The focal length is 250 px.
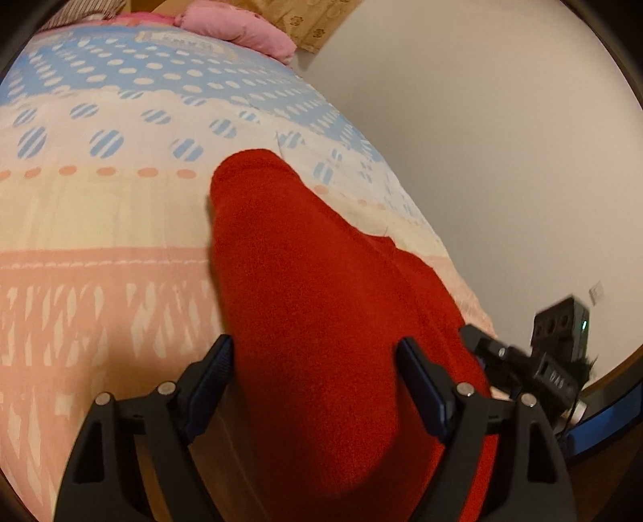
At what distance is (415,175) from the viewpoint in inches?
50.12

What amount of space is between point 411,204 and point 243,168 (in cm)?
40.5

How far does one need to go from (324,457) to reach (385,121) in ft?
5.66

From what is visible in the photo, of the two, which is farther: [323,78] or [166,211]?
[323,78]

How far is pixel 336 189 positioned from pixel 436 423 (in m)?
0.24

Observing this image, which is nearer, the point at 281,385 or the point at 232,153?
the point at 281,385

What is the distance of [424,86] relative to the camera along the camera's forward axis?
108.9cm

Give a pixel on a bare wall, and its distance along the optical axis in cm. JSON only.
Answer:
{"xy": [482, 140], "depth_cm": 94.0}

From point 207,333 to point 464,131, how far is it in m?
1.49

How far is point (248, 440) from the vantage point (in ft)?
0.28

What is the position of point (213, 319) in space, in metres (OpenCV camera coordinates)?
(-0.048, 0.022, 0.110)

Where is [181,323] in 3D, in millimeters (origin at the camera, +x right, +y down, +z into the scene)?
(-60, 22, 99)

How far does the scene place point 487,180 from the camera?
0.97 metres

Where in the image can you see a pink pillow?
[237,28]

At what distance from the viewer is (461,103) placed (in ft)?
3.16

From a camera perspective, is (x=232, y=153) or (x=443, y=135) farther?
(x=443, y=135)

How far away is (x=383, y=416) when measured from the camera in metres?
0.08

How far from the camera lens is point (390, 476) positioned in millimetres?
72

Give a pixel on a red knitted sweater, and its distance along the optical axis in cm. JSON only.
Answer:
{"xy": [317, 304], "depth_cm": 9.7}

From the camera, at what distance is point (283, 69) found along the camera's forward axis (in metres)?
0.64

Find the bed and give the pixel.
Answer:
(100, 224)
